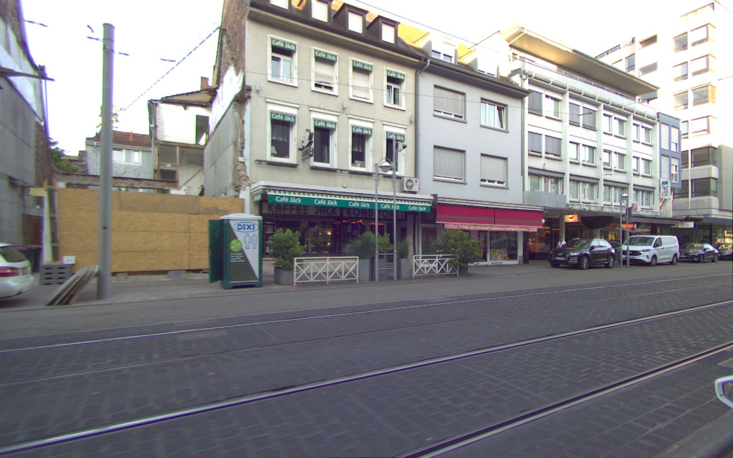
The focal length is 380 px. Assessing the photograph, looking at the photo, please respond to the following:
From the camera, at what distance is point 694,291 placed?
32.4 feet

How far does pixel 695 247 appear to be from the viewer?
28.0 meters

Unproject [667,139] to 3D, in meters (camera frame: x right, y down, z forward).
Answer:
(27.84, -8.26, 35.08)

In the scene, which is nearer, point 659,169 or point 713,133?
point 659,169

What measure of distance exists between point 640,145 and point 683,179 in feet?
46.9

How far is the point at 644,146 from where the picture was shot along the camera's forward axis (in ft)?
110

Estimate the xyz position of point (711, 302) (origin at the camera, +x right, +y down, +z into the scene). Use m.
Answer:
(7.45, 1.49, 8.19)

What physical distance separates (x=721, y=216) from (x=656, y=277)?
34559 mm

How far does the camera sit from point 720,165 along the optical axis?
41.5 meters

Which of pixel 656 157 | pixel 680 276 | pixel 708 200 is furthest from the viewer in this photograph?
pixel 708 200

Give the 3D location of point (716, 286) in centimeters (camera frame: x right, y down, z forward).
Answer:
(988, 151, 1071)

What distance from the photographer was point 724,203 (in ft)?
138

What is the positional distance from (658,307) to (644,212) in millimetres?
27627

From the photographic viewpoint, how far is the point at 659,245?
25.0 meters

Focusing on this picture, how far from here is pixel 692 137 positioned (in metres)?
41.3

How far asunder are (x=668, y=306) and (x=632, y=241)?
2000 cm

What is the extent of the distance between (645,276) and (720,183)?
40753 millimetres

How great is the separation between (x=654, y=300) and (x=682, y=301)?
57 centimetres

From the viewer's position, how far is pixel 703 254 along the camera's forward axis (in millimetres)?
29170

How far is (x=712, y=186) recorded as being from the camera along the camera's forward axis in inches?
1628

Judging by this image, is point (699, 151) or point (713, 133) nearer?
point (713, 133)

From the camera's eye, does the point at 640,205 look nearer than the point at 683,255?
No

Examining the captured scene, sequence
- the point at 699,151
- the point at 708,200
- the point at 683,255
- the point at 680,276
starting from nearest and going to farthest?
the point at 680,276
the point at 683,255
the point at 708,200
the point at 699,151
